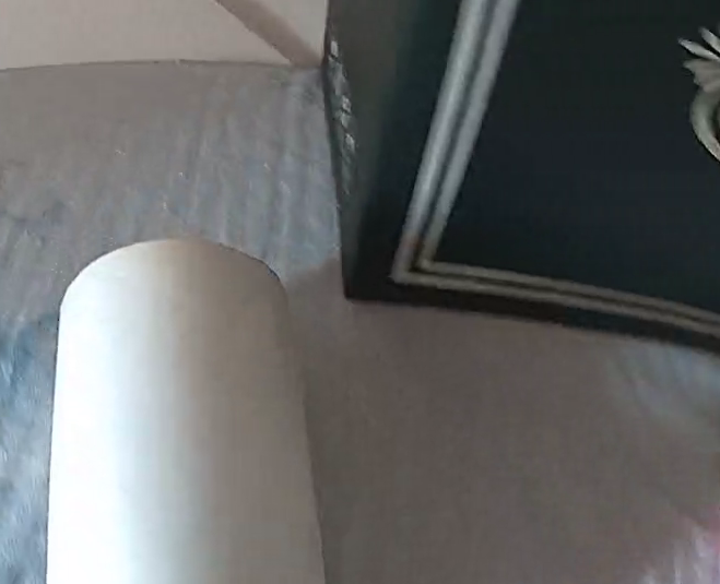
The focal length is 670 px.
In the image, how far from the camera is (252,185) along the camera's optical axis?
201 mm

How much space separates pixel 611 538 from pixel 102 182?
17.4 centimetres

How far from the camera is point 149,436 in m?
0.097

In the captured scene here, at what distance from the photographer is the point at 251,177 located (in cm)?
20.3

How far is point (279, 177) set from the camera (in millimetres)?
205

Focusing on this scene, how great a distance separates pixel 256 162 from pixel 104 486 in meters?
0.135

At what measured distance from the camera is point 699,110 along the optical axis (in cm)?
11.7

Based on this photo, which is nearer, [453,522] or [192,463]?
[192,463]

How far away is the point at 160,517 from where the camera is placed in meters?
0.089

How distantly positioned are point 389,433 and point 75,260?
96mm

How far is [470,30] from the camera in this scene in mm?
108

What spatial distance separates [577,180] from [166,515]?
4.10 inches

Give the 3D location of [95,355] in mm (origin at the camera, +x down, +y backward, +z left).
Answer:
(10, -108, 45)

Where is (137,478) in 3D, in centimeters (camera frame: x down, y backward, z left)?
(2.8, -9.3, 3.3)

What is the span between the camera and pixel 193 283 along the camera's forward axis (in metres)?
0.116

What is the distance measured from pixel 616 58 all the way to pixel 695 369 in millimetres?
114

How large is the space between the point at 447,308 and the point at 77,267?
100 mm

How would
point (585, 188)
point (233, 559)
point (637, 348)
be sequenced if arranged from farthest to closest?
point (637, 348) > point (585, 188) > point (233, 559)

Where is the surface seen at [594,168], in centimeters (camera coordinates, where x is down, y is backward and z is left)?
(-2.7, -13.2, -4.9)

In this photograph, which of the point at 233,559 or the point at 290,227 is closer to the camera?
the point at 233,559

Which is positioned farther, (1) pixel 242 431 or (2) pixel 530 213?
(2) pixel 530 213

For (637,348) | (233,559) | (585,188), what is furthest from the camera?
(637,348)

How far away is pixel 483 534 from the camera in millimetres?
145
